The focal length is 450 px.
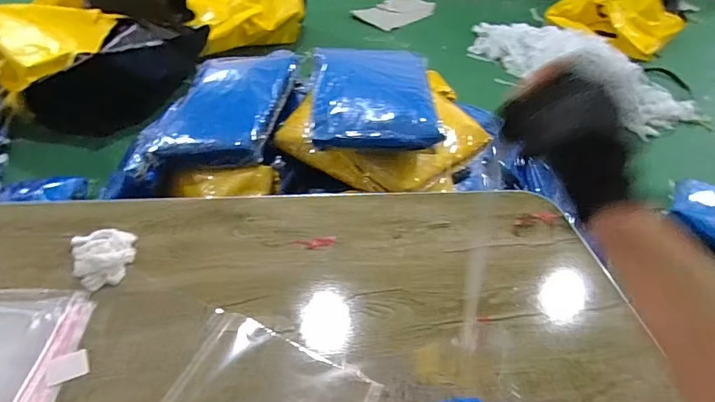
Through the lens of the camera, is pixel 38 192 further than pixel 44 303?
Yes

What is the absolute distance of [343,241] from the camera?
25.85 inches

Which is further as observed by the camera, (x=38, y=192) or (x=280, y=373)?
(x=38, y=192)

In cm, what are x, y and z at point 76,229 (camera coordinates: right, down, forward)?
(-39.1, 4.0, 61.9)

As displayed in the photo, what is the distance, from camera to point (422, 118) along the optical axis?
0.814 meters

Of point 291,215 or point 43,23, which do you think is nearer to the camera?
point 291,215

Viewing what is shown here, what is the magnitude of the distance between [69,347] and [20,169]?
144.4 centimetres

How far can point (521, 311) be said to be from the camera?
588mm

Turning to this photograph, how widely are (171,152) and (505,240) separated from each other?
2.227ft

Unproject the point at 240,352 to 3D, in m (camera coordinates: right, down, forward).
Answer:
(-0.134, 0.174, 0.509)

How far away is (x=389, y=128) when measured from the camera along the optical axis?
79.6 centimetres

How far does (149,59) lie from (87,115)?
0.314 m

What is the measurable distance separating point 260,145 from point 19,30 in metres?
1.410

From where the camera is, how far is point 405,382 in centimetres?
50.0

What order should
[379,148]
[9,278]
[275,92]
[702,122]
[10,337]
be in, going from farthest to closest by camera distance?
1. [702,122]
2. [275,92]
3. [379,148]
4. [9,278]
5. [10,337]

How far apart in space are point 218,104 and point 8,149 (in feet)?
3.482

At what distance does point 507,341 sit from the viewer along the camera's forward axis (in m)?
0.546

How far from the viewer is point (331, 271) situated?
0.612 meters

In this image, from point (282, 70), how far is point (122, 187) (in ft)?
1.378

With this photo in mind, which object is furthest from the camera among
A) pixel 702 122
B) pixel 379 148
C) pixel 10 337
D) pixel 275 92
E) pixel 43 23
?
pixel 702 122

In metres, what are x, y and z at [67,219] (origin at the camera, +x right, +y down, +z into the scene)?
(-0.408, 0.026, 0.628)

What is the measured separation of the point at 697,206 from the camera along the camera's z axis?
1386 millimetres

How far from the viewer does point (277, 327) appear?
1.769ft
